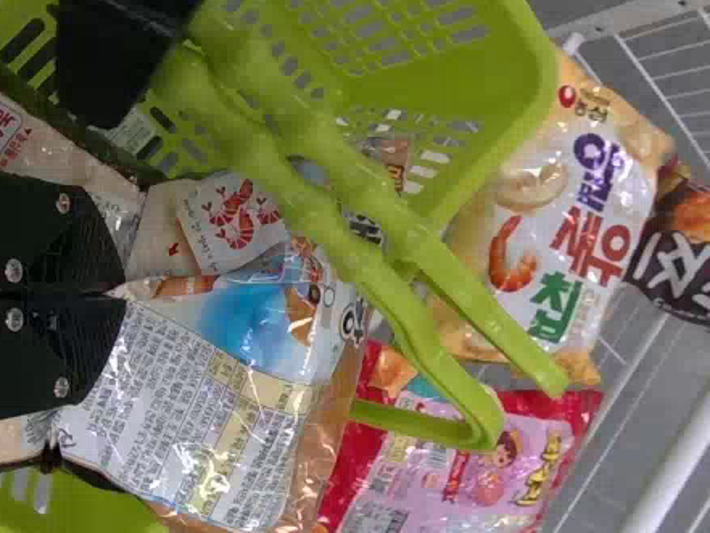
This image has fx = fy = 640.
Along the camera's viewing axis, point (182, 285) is 16 centimeters out.
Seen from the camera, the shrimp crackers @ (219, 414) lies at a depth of 16 centimeters.
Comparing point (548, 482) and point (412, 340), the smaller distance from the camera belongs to point (412, 340).
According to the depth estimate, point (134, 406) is 15 centimeters from the camera.
